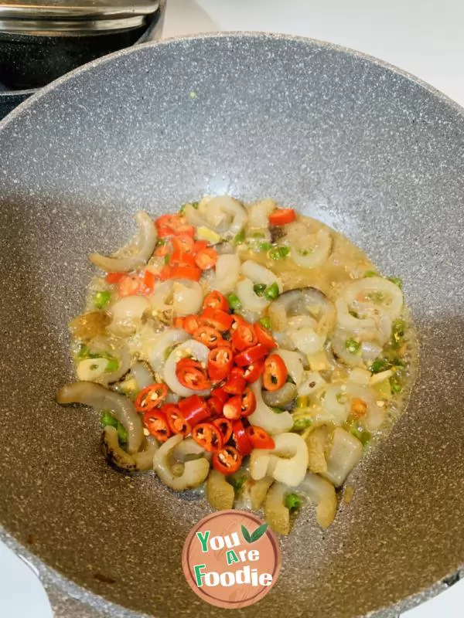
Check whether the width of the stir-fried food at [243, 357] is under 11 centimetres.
No
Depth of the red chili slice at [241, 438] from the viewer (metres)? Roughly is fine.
Approx. 0.42 metres
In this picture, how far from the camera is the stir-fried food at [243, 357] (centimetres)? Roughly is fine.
Approx. 44 centimetres
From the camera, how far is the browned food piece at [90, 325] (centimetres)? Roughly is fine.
Approx. 46 centimetres
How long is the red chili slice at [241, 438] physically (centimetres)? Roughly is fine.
Approx. 2 centimetres
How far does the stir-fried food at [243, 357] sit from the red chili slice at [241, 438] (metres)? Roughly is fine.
Approx. 0.04 metres
